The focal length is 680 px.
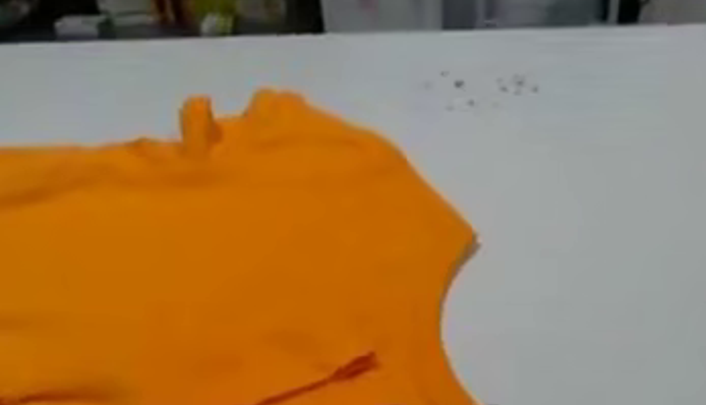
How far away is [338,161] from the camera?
0.503 meters

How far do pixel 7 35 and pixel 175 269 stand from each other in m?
1.872

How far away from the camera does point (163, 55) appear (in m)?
0.741

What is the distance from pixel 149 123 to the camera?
597 millimetres

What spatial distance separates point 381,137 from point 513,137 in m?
0.102

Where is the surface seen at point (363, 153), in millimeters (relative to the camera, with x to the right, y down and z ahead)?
(9, -35, 508)

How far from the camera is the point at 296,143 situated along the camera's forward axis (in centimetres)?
52.9

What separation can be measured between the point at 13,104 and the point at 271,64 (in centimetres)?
23.9

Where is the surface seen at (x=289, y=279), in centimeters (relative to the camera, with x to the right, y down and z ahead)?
(-3.5, 4.4, 38.2)

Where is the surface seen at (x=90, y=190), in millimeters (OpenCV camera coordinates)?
(-185, -7, 500)

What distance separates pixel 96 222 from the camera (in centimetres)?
45.8

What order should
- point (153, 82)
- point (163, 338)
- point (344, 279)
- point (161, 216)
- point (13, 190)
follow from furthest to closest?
point (153, 82) → point (13, 190) → point (161, 216) → point (344, 279) → point (163, 338)

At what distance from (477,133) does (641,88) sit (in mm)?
168

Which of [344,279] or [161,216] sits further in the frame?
[161,216]

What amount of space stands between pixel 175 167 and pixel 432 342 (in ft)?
0.891

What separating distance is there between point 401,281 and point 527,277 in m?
0.071

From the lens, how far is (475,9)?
2.000 m

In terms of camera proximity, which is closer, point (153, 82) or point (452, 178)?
point (452, 178)

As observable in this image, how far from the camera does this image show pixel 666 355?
309mm

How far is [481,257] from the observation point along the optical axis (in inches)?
15.42

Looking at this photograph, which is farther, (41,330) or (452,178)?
(452,178)

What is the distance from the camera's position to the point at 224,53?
0.734 metres

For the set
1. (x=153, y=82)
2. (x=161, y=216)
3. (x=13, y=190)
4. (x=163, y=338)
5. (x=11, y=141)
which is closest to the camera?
(x=163, y=338)
